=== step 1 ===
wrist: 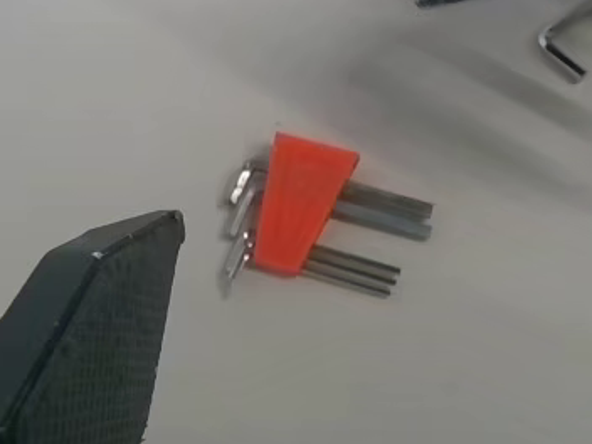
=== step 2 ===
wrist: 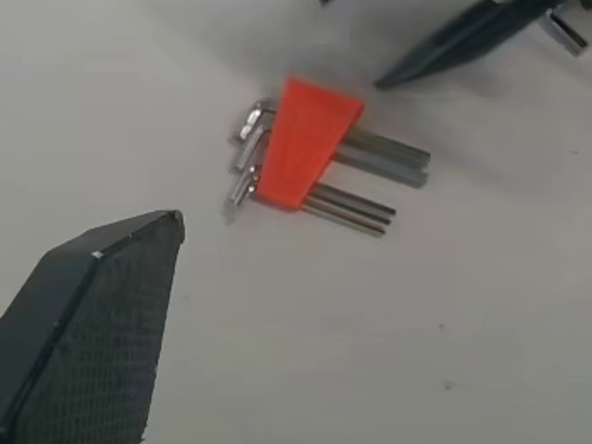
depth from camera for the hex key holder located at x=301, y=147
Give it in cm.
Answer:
22.2
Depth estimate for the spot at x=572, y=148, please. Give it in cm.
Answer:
22.9
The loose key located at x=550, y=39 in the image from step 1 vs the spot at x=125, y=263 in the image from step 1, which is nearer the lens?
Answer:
spot at x=125, y=263 in the image from step 1
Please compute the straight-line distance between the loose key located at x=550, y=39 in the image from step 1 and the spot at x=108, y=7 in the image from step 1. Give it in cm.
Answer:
17.7
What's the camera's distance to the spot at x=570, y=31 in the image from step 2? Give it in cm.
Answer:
25.3
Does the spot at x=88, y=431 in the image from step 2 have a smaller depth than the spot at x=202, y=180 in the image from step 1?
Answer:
Yes
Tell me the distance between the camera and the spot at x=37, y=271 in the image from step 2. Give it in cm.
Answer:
7.6
